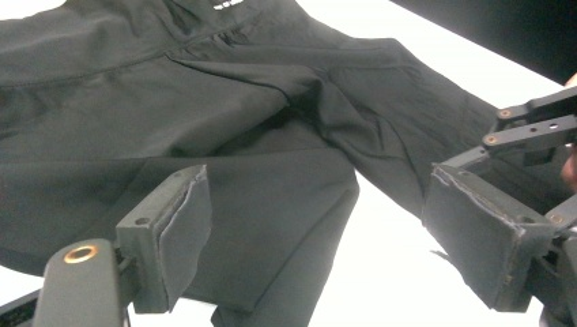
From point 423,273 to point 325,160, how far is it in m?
0.096

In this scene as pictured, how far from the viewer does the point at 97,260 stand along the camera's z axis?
2.34 inches

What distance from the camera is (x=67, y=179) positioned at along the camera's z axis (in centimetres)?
16.8

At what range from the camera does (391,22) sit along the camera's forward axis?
0.401 metres

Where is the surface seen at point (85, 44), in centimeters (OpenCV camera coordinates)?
(-17.4, -10.2, 25.1)

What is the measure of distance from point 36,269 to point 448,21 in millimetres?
539

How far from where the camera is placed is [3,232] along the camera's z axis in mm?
151

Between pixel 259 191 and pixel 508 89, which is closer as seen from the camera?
pixel 259 191

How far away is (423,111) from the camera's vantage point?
287 mm

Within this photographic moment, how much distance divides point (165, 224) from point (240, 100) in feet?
0.596

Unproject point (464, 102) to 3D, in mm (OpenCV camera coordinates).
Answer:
(187, -65, 312)

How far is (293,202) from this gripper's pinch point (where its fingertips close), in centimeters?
7.9

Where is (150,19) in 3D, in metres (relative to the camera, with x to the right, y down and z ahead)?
(-0.138, -0.143, 0.292)

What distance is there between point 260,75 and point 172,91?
78mm

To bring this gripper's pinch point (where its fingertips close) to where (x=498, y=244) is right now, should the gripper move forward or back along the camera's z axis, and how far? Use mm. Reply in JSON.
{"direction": "back", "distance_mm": 46}

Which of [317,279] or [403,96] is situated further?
[403,96]

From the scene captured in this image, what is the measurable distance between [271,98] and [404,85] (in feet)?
0.505

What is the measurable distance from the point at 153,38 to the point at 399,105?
0.242 metres

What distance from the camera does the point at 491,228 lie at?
6.9 cm

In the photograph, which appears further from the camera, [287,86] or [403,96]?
[403,96]

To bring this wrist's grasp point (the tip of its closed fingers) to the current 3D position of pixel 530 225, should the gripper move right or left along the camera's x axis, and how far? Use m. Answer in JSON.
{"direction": "right", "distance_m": 0.042}

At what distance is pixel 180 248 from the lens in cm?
7.6

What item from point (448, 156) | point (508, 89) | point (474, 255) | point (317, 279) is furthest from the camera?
point (508, 89)

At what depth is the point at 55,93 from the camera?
21.1cm

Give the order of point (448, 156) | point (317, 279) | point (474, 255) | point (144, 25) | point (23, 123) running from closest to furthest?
point (474, 255) < point (317, 279) < point (23, 123) < point (448, 156) < point (144, 25)

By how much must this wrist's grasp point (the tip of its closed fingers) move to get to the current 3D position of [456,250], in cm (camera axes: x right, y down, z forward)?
(3.7, 1.7, -3.1)

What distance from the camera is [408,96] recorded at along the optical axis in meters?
0.299
